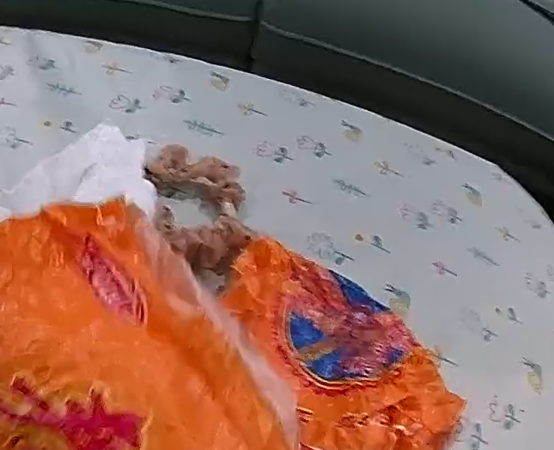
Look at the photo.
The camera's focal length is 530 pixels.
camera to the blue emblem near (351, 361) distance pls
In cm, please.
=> 23.2 cm.
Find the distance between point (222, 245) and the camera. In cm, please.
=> 25.5 cm.
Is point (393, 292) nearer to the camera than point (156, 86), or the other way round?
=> Point (393, 292).
